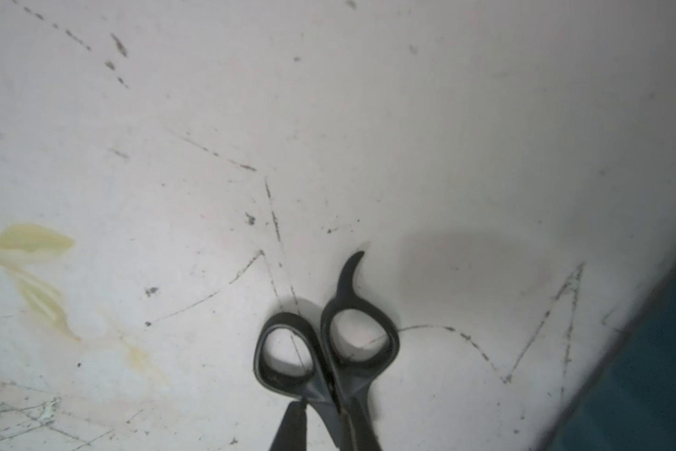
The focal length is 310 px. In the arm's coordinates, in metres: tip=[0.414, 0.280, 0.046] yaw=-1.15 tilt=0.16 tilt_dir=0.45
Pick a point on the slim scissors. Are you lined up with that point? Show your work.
Slim scissors: pixel (338, 381)
Spot straight below the gripper: (322, 367)
Offset right in the image ≈ 0.006 m
Offset up in the image ≈ -0.005 m
Image right, in the arm's axes = (cos(yaw), sin(yaw)) = (cos(-1.15), sin(-1.15)) = (0.408, -0.913)
Image up, in the arm's axes = (-sin(yaw), cos(yaw)) = (0.913, 0.408)
Move = offset right × image right + offset up × image up = 0.006 × (0.408, -0.913) + (-0.005) × (0.913, 0.408) = (-0.002, -0.008) m
Goal = tip + move = (0.414, 0.280) + (-0.002, -0.008) = (0.412, 0.272) m
Length of the move = √((-0.002)² + (-0.008)²) = 0.008 m
Lined up (within 0.02 m)? 0.008 < 0.02, so yes
